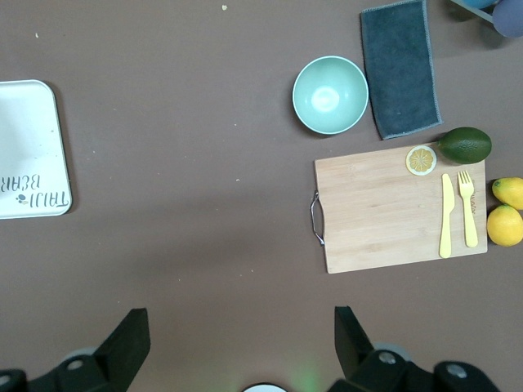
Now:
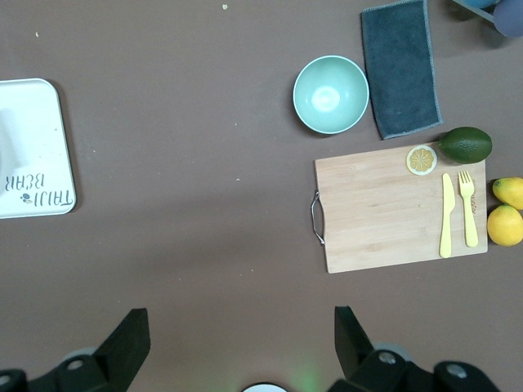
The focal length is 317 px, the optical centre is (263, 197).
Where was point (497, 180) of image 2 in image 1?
[496, 180]
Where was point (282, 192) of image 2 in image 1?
[282, 192]
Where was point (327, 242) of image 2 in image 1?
[327, 243]
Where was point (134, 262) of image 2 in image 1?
[133, 264]
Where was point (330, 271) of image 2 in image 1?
[330, 271]
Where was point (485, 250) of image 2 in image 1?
[485, 250]
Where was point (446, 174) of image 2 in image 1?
[446, 174]
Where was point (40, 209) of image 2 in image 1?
[36, 210]
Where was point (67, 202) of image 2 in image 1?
[63, 203]
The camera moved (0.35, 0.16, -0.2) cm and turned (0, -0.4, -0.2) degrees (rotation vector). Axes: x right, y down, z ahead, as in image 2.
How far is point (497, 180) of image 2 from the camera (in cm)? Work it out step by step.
Same point in image 1: (496, 180)
Lens distortion: small
With the camera's turn undone = (496, 180) rotated by (0, 0.4, 0.2) degrees = (499, 181)
Parallax in x = 499 - 497 = 2 px, too small to triangulate
Estimated depth ~ 61.6 cm
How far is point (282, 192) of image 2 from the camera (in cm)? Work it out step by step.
Same point in image 1: (282, 192)
Lens distortion: small
With the camera's turn undone = (282, 192) rotated by (0, 0.4, 0.2) degrees = (284, 192)
Parallax in x = 284 - 282 = 2 px, too small to triangulate
Estimated depth ~ 63.8 cm
